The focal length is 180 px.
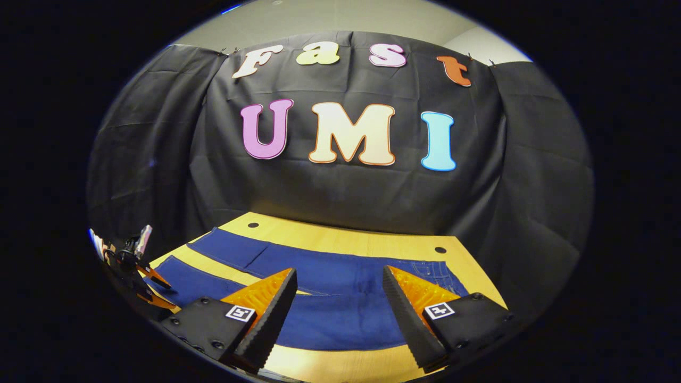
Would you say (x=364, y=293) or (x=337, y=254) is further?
(x=337, y=254)

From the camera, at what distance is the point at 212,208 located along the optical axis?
2.756 ft

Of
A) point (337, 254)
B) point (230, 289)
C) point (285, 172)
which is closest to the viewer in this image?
point (230, 289)

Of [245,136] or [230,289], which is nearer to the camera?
[230,289]

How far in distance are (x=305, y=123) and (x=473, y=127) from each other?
2.655ft

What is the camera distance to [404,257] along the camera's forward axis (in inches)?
22.24

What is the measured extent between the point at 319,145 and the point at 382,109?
1.075 ft

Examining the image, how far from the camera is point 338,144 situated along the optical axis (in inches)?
27.12

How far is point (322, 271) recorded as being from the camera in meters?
0.472

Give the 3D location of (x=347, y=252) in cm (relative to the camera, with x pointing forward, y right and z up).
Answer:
(59.2, 2.1, -23.5)

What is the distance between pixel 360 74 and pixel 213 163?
3.120 ft

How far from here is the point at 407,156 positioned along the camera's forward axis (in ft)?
2.190

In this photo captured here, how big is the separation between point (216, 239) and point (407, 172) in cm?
86.8

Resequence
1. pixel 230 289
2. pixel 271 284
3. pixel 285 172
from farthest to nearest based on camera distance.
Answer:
pixel 285 172
pixel 230 289
pixel 271 284

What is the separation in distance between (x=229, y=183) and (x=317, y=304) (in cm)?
83.0

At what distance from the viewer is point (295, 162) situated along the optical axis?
729mm

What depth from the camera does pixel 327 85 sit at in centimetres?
62.6

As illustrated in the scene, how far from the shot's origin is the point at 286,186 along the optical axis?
0.766 m

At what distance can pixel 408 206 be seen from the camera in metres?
0.725

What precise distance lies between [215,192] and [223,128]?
1.381ft

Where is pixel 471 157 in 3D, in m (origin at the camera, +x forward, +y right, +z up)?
(0.617, 0.618, 0.205)

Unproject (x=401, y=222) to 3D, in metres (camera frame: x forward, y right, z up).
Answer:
(0.748, 0.278, -0.141)
